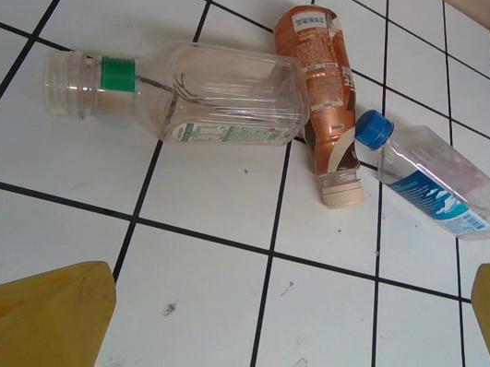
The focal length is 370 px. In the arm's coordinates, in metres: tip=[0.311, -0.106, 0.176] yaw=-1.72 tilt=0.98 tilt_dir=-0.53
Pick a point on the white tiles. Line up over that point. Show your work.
White tiles: at (77, 155)
Where the gripper would land: (162, 296)
Gap right in the image ~ -0.065 m
Gap up in the image ~ 0.083 m
Image right, in the arm's axes = (cos(yaw), sin(yaw)) = (cos(-1.72), sin(-1.72)) = (-0.149, -0.989)
Image up, in the arm's axes = (-sin(yaw), cos(yaw)) = (0.989, -0.149)
Move = gap right * image right + gap up * image up = -0.065 * (-0.149, -0.989) + 0.083 * (0.989, -0.149) = (0.092, 0.052) m
New position = tip + move = (0.311, -0.106) + (0.092, 0.052) = (0.403, -0.054) m
Distance to move = sqrt(0.092**2 + 0.052**2) = 0.106 m
Lined up to begin with (within 0.02 m)? 0.106 >= 0.02, so no
